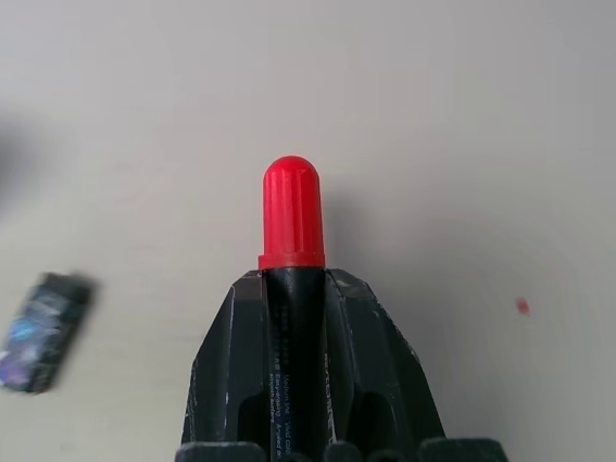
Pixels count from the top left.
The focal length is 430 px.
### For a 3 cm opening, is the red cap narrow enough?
Yes.

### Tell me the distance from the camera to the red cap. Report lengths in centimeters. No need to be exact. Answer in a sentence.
It's roughly 12 cm from the lens.

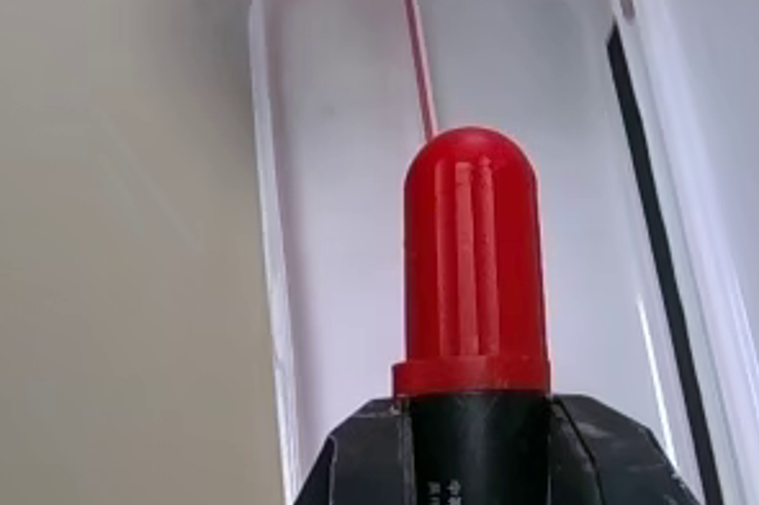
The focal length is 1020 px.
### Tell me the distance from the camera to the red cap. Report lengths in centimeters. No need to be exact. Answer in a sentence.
It's roughly 12 cm from the lens.

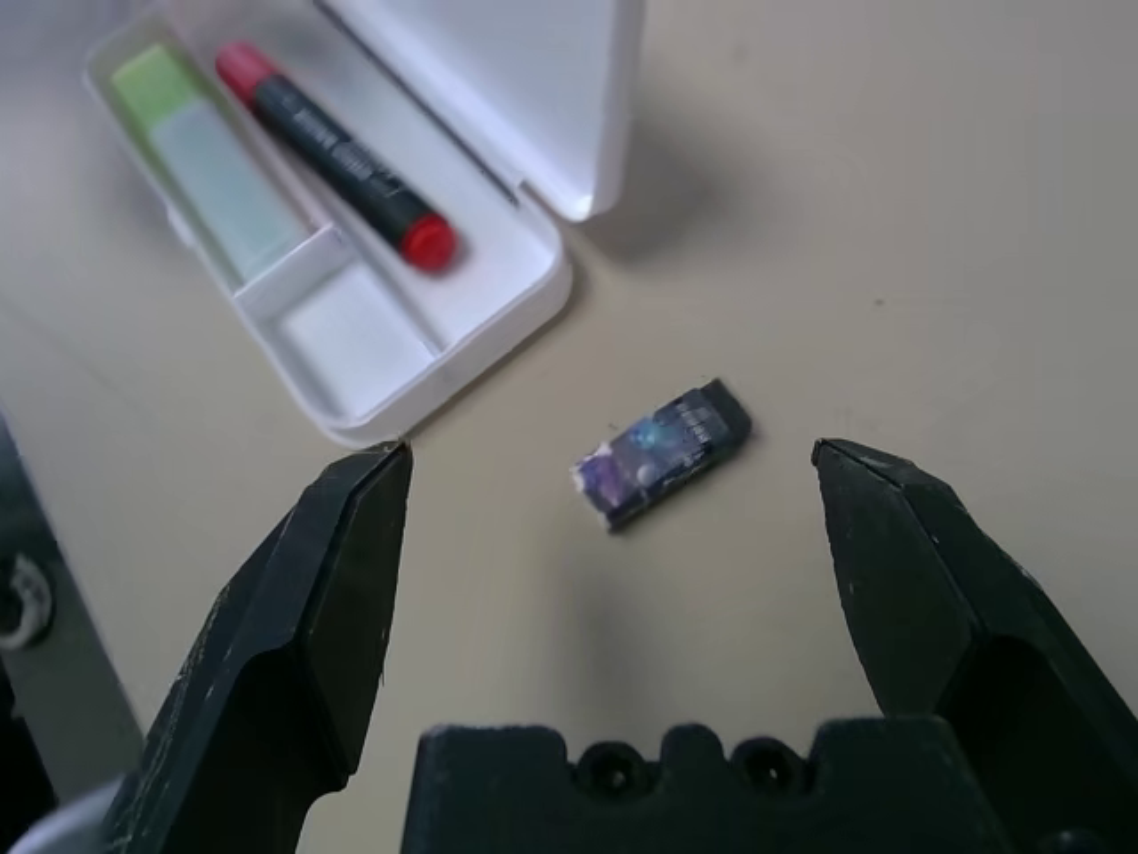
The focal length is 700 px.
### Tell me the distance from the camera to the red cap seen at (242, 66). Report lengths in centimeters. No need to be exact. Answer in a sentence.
It's roughly 24 cm from the lens.

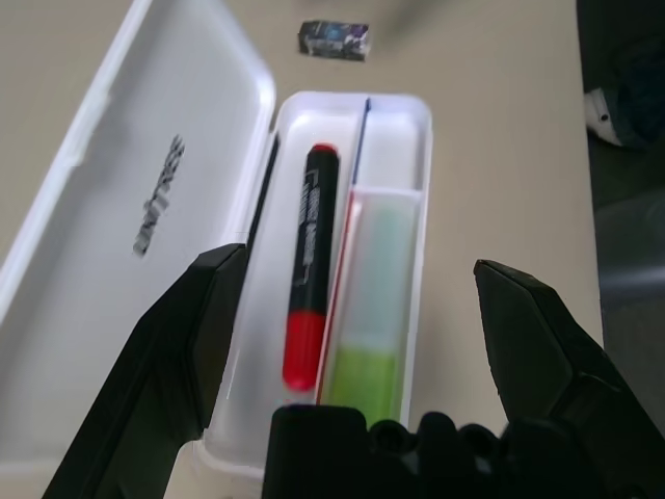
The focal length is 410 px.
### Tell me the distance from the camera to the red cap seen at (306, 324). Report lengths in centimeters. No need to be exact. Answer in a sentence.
It's roughly 19 cm from the lens.

